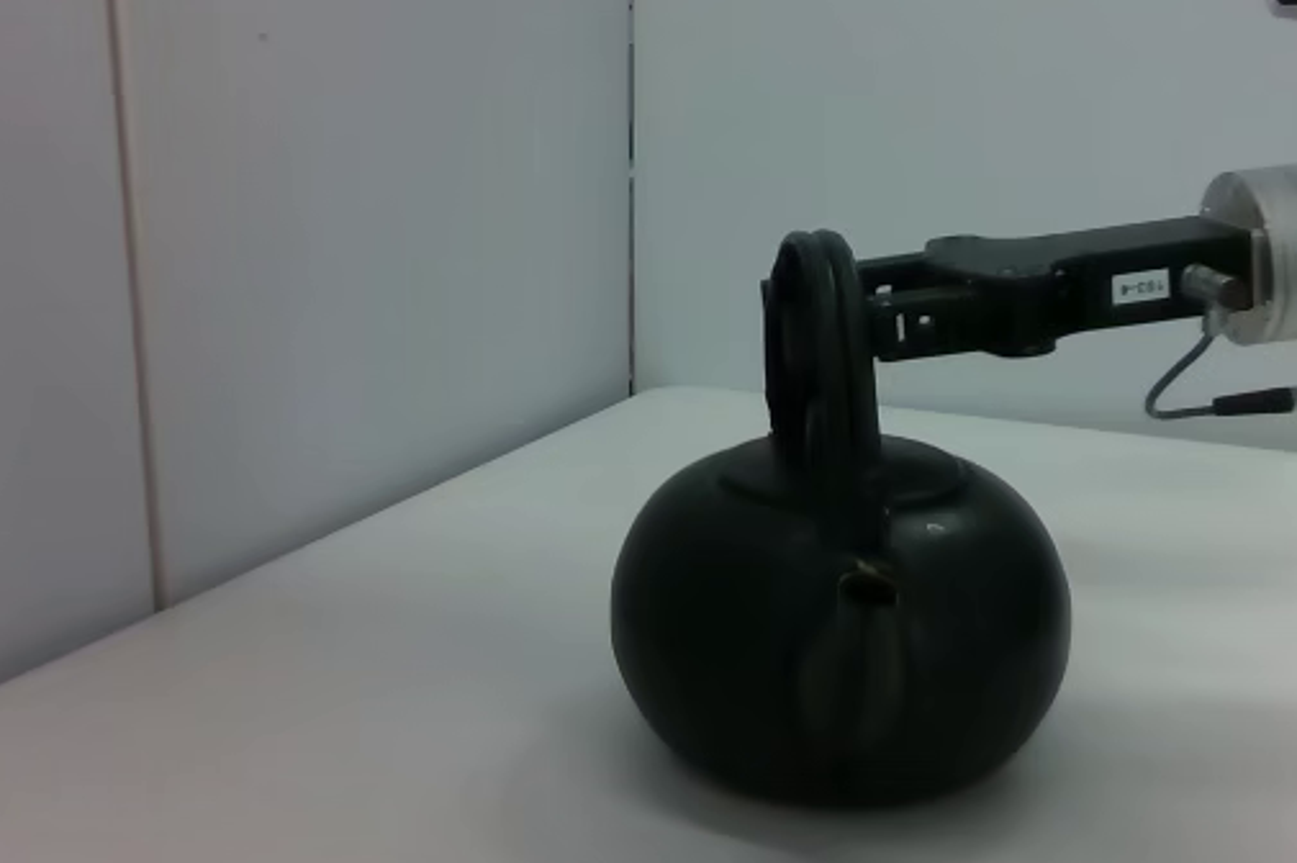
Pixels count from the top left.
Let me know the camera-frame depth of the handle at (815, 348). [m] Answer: Somewhere near 0.42 meters.
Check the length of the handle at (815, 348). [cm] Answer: 8 centimeters end to end.
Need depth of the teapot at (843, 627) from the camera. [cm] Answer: I'd estimate 40 centimeters.
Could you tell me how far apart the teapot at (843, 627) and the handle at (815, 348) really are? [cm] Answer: Just about 7 centimeters.
